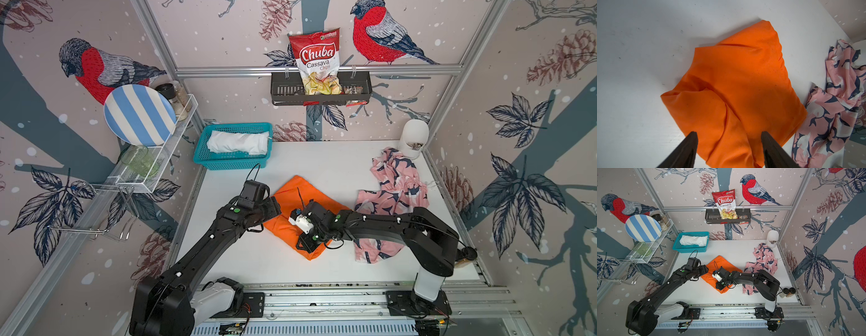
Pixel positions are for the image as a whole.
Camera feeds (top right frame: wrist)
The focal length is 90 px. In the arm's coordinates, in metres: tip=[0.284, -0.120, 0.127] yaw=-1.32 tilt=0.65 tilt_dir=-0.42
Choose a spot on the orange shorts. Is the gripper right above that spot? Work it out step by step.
Orange shorts: pixel (739, 81)
Going straight down, the gripper lands at: (710, 113)
Offset right in the image ≈ 0.073 m
Offset up in the image ≈ 0.055 m
Image right, in the arm's axes = (cos(yaw), sin(yaw)) = (cos(-1.32), sin(-1.32)) = (0.248, -0.969)
Image up, in the arm's axes = (-sin(yaw), cos(yaw)) = (0.969, 0.248)
Move = offset right * image right + offset up * image up = 0.073 * (0.248, -0.969) + 0.055 * (0.969, 0.248) = (0.071, -0.057) m
Target = tip + move = (0.284, -0.120) + (0.071, -0.057) = (0.355, -0.177) m
Length of the move = sqrt(0.071^2 + (-0.057)^2) = 0.091 m
Lined up (within 0.02 m)? 0.091 >= 0.02, so no
